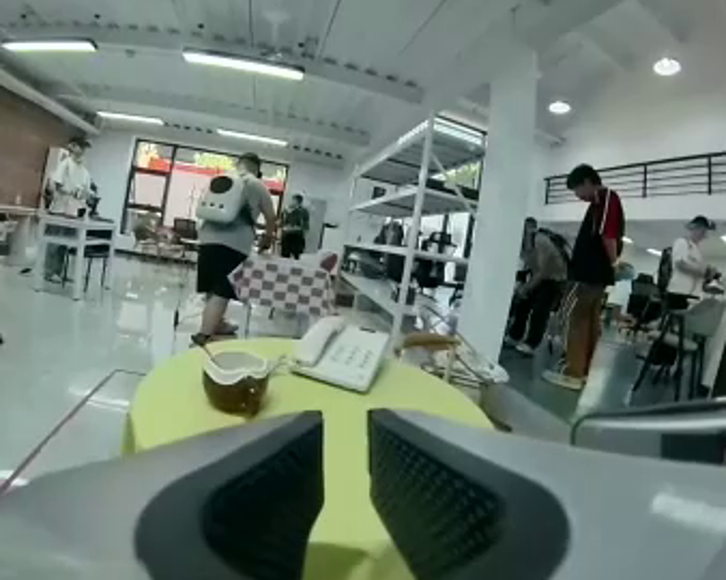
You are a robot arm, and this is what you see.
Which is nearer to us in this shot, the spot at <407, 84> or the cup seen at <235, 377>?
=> the cup seen at <235, 377>
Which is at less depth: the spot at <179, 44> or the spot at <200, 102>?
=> the spot at <179, 44>
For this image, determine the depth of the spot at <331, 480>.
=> 0.36 m
